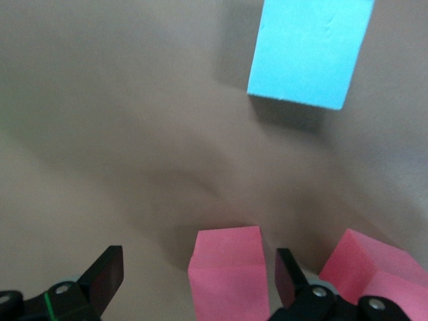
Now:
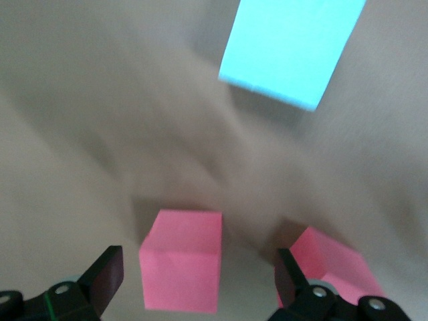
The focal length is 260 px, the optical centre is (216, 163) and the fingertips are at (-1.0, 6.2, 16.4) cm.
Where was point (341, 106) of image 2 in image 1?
[361, 106]
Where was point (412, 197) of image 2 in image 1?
out of view
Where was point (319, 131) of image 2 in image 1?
[344, 132]
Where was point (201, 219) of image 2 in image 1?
[241, 234]
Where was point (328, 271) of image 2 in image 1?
[378, 269]
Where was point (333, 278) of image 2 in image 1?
[383, 275]
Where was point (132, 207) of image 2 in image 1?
[174, 234]
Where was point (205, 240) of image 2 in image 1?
[249, 252]
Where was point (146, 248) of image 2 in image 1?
[192, 268]
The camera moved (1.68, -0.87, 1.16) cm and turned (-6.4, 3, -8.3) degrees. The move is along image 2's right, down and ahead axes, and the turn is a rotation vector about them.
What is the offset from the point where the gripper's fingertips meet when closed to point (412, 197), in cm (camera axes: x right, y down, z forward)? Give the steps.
Match in image 1: out of view, so can't triangulate
Depth by eye ≈ 21.7 cm
Right of the camera ≈ 16.6 cm
Down from the camera ≈ 2.9 cm
Offset = (right, down, depth) − fingertips = (16.6, 2.9, 21.7) − (-1.0, 6.2, 16.4) = (17.6, -3.3, 5.3) cm
If I closed now, would that point be between the fingertips? no
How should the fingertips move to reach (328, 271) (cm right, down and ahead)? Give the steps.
Match in image 1: (378, 269)
Lens distortion: small
Without the rotation = (378, 269) rotated by (6.4, -3, 8.3) degrees = (340, 254)
Parallax in y = 254 − 271 = -17 px
Pixels from centre = 254 − 163 = 91 px
Depth = (focal length × move down − pixels from centre × move ahead) ÷ parallax = (260 × (-0.87) − 91 × 1.16) ÷ (-17) = (-226.2 − 105.56) ÷ (-17) = -331.76 ÷ (-17) = 19.5 cm
Right of the camera = (x − centre x) × depth ÷ focal length = (328 − 216) × 19.5 ÷ 260 = 8.4 cm
Down from the camera = (y − centre y) × depth ÷ focal length = (271 − 163) × 19.5 ÷ 260 = 8.1 cm
Offset = (right, down, depth) − fingertips = (8.4, 8.1, 19.5) − (-1.0, 6.2, 16.4) = (9.4, 1.9, 3.1) cm
If I closed now, would that point be between the fingertips? no
